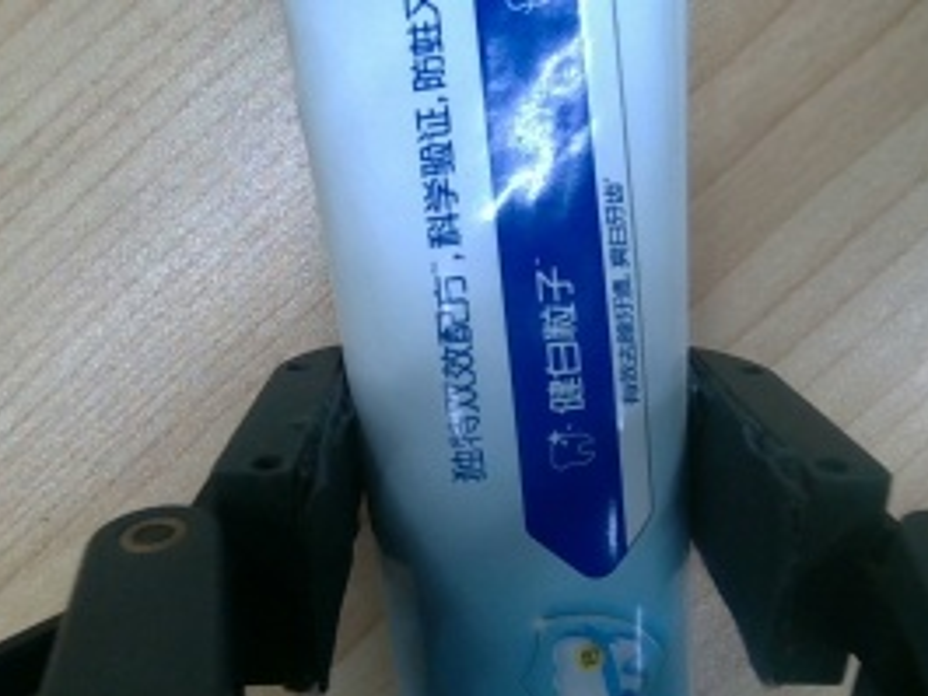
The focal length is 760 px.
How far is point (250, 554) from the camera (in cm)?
7.2
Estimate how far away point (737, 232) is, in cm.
10.7
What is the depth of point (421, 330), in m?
0.073
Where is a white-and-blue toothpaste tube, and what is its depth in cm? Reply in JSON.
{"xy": [492, 110], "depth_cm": 6.8}
